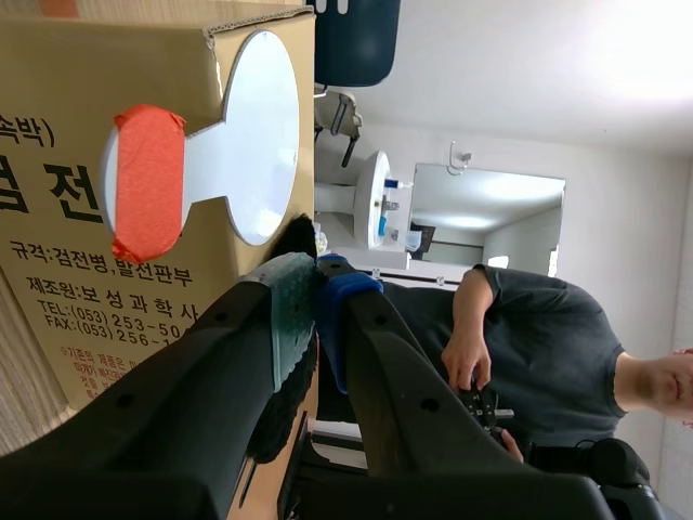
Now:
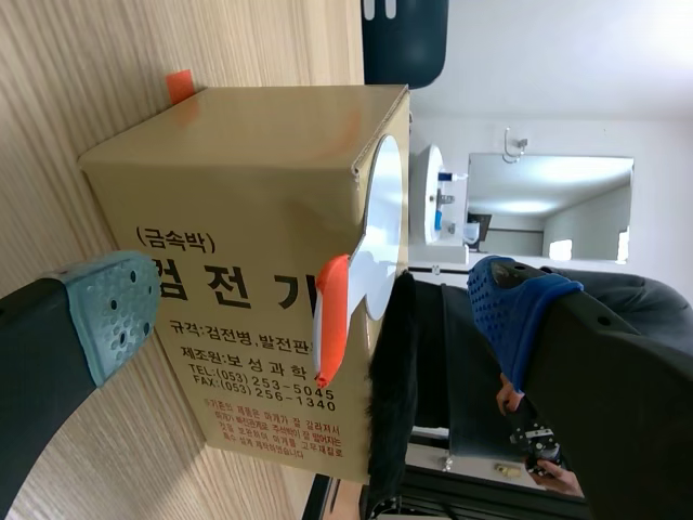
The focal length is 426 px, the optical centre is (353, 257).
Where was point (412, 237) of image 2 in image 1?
[356, 242]
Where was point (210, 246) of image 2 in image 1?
[48, 137]
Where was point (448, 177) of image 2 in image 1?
[394, 184]
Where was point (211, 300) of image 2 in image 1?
[56, 212]
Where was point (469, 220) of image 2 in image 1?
[412, 228]
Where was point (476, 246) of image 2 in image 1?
[420, 255]
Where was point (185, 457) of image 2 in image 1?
[35, 418]
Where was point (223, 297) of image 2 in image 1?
[70, 208]
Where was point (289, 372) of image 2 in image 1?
[153, 307]
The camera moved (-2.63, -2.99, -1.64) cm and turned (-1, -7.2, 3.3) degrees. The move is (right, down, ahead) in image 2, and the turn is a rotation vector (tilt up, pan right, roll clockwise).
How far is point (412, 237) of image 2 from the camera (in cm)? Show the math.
In image 1: (356, 242)
Lens distortion: small
Without the rotation = (356, 242) rotated by (1, 7.2, -3.3) degrees = (409, 233)
Parallax in y = 233 - 237 = -4 px, too small to triangulate
Depth by eye: about 239.3 cm
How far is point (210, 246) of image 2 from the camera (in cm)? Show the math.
In image 1: (48, 137)
Lens distortion: small
Without the rotation = (48, 137) rotated by (1, 7.2, -3.3) degrees = (116, 154)
Parallax in x = 116 - 210 = -94 px
Pixels from centre = 116 - 353 = -237 px
Depth = (focal length * move right - pixels from centre * move ahead) / parallax = (426 * (-2.63) - (-237) * (-1.64)) / (-94) = (-1120.38 - 388.68) / (-94) = -1509.06 / (-94) = 16.1 cm
